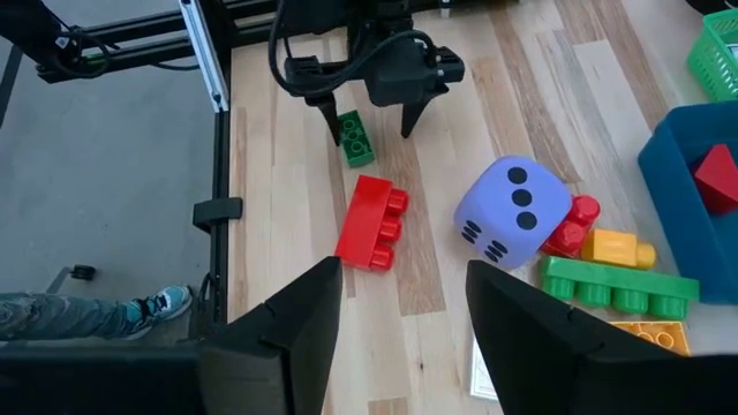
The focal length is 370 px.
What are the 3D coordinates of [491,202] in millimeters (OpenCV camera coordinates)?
(108, -6, 329)

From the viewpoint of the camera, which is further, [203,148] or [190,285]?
[203,148]

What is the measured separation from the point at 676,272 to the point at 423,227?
250 mm

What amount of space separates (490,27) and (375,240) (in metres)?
0.337

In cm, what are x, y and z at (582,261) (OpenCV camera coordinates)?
(20.0, 4.8, 34.7)

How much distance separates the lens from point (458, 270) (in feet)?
1.278

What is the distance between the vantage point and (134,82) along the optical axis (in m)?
1.692

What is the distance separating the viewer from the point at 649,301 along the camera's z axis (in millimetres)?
344

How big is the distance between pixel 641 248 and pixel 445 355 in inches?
8.29

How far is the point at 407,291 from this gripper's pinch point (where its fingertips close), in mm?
288

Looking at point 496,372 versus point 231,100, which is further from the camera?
point 231,100

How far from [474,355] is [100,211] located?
1.614m

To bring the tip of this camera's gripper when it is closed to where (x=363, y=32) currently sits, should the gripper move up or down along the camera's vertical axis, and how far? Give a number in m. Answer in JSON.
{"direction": "up", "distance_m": 0.177}

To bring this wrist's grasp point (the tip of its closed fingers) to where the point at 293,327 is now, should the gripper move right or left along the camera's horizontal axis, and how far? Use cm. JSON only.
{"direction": "left", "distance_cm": 2.4}

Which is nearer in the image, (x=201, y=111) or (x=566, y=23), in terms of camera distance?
(x=566, y=23)

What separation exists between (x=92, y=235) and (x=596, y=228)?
166.9cm

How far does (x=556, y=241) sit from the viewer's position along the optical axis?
360 millimetres

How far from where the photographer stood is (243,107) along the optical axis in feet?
1.634

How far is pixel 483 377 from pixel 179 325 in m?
1.222

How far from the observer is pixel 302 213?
1.420 feet

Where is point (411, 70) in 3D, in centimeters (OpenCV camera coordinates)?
(3.6, -11.8, 31.9)

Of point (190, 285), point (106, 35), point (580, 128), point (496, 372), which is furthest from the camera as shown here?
point (190, 285)

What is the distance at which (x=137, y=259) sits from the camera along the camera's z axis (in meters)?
1.368

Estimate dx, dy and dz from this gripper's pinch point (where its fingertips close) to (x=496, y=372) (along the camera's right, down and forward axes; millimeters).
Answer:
(19, 19, -24)

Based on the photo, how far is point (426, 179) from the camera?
430mm

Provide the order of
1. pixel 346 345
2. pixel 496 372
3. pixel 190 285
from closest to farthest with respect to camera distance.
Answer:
pixel 496 372 → pixel 346 345 → pixel 190 285

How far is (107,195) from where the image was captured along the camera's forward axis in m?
1.487
